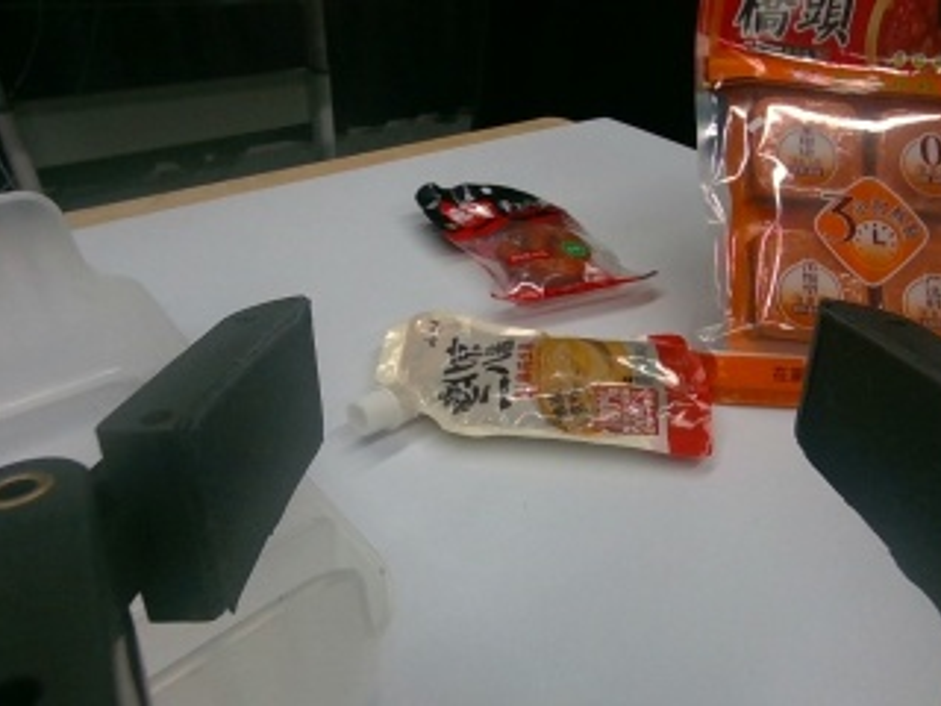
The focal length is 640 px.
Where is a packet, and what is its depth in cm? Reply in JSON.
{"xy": [504, 380], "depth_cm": 30.7}
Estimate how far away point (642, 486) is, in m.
0.282
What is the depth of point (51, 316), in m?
0.273
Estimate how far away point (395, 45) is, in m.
2.393
